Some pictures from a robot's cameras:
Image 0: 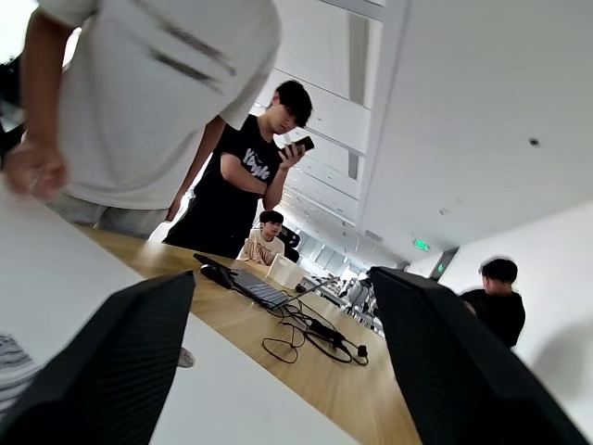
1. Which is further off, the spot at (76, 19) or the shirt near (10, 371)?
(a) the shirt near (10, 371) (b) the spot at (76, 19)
b
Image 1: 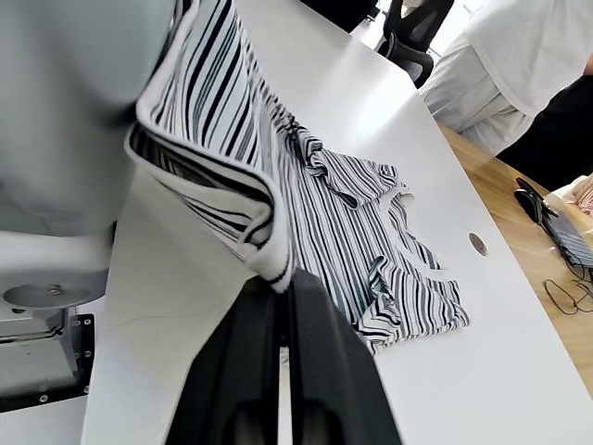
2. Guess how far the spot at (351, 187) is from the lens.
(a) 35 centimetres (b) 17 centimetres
a
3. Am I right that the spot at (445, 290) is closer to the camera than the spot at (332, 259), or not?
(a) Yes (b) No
b
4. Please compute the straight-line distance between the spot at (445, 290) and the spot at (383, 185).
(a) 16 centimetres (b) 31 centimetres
a
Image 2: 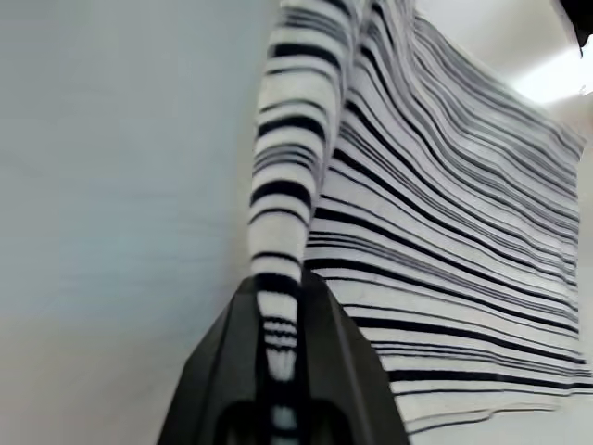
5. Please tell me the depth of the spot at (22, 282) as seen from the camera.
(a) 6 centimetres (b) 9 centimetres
b
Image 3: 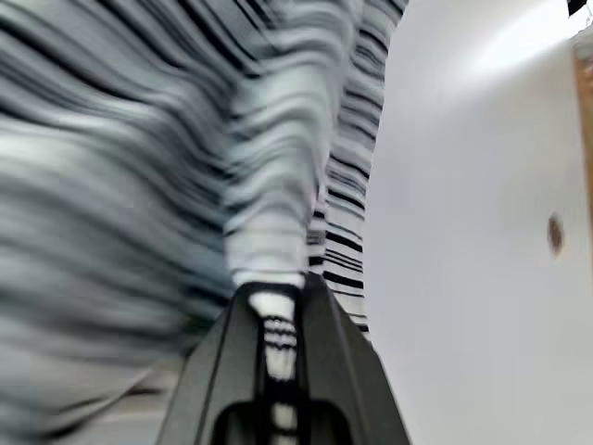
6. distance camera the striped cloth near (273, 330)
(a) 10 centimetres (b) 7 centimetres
b
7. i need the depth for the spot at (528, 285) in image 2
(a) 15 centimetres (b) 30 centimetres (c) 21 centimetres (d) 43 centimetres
c
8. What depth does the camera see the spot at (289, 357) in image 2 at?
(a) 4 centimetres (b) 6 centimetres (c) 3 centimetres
b
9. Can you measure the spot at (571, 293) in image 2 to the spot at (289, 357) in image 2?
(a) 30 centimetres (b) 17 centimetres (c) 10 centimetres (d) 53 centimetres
a
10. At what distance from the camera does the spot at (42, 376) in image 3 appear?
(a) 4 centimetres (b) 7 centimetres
b
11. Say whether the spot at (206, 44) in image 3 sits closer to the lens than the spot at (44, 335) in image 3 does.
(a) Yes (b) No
b
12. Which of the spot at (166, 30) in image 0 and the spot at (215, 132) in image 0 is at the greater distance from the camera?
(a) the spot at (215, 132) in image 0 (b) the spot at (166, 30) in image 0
a
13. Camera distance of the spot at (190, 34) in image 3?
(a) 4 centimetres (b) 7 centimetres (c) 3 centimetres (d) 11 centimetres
d
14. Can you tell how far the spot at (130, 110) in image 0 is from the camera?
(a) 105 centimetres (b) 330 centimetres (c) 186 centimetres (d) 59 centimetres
d
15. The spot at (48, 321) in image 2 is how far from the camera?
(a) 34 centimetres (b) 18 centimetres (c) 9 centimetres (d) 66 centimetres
c
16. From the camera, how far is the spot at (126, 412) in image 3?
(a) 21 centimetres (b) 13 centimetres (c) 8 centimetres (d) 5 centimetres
c
